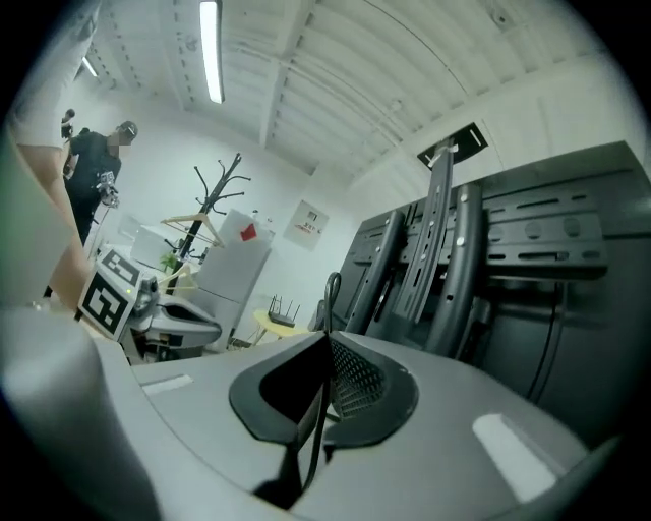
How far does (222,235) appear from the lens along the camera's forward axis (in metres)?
1.336

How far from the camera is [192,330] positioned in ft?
0.497

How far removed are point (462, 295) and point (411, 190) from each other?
237.5cm

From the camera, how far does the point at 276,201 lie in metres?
2.028

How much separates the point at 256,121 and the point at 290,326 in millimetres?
2774

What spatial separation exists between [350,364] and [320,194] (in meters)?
2.350

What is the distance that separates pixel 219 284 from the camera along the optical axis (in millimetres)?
1336

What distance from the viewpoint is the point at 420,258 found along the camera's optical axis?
0.315 m

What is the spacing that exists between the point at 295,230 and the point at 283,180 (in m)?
0.806

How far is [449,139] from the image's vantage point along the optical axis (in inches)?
13.60

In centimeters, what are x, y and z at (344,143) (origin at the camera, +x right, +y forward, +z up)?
(23.4, 173.6, 149.4)

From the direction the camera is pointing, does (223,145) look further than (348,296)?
Yes

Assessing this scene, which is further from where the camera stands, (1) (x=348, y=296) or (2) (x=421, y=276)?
(1) (x=348, y=296)

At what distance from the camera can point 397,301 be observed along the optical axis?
0.320 m

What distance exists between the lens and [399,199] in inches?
91.29

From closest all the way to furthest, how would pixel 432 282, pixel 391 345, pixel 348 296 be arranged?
pixel 391 345 < pixel 432 282 < pixel 348 296

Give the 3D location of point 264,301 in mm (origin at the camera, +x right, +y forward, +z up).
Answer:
(-800, 1881, -569)
